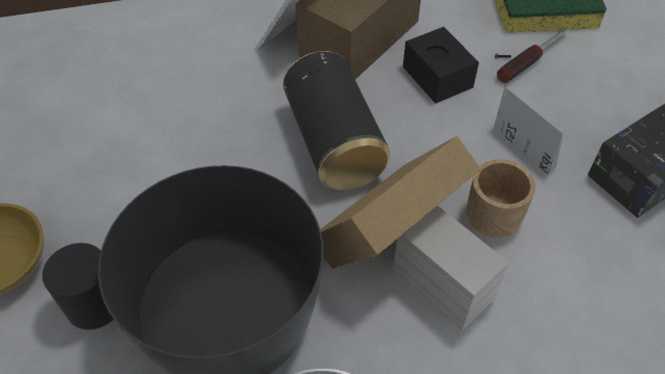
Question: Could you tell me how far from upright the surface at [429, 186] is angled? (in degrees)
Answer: 59

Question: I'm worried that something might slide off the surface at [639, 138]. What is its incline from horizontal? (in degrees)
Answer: 0

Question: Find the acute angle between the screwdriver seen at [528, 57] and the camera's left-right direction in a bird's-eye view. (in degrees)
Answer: 42

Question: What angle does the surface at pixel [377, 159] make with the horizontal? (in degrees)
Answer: 90

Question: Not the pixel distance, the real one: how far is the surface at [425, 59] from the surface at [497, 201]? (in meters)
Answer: 0.163

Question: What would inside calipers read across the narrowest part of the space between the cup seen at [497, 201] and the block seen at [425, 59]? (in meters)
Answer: 0.114

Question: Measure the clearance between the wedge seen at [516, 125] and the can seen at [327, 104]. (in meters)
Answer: 0.120

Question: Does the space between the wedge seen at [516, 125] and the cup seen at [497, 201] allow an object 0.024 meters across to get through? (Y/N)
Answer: Y.

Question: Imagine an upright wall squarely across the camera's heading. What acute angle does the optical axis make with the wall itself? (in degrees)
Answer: 37

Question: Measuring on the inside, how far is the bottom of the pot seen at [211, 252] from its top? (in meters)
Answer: 0.077

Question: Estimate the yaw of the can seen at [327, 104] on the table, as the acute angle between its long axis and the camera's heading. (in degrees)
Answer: 18

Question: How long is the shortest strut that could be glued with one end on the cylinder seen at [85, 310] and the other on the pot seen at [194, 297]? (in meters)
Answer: 0.007

